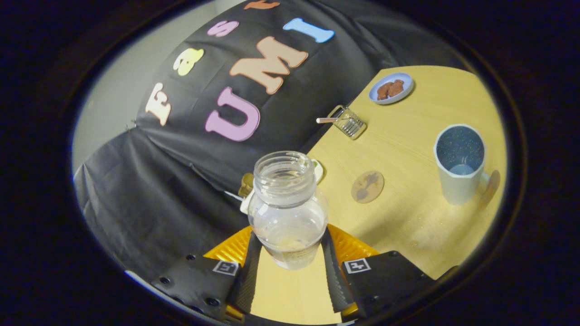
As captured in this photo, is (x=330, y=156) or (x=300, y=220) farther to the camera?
(x=330, y=156)

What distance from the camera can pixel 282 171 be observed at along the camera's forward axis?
0.091 metres

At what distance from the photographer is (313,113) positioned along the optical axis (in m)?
0.701

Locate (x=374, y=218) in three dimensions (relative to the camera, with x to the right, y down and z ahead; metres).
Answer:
(0.150, 0.106, 0.231)

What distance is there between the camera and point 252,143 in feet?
2.530

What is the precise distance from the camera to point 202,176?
801mm

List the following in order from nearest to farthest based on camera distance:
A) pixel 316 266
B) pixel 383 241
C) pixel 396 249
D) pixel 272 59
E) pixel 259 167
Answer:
pixel 259 167 < pixel 396 249 < pixel 383 241 < pixel 316 266 < pixel 272 59

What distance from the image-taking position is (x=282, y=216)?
0.090m

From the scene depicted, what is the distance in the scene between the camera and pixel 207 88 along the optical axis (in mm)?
592

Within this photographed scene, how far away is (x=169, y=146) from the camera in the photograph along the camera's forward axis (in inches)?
27.95

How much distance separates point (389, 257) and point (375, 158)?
305 mm

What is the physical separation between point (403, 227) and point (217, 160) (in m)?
0.906

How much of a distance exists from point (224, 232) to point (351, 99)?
1089 millimetres

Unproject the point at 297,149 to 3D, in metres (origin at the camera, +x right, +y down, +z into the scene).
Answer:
(0.017, -0.117, 0.795)

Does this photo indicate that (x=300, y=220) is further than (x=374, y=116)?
No

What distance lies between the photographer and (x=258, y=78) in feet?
1.952

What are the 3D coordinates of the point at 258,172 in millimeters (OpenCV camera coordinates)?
(-21, 3, 86)

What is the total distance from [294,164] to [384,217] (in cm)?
22.8

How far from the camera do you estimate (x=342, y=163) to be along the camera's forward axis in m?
0.411

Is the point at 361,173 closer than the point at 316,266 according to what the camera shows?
No

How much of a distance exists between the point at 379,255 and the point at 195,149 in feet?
3.156

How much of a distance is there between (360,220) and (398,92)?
0.472 metres

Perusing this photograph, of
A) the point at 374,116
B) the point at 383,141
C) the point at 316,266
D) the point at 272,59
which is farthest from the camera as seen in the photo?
the point at 272,59
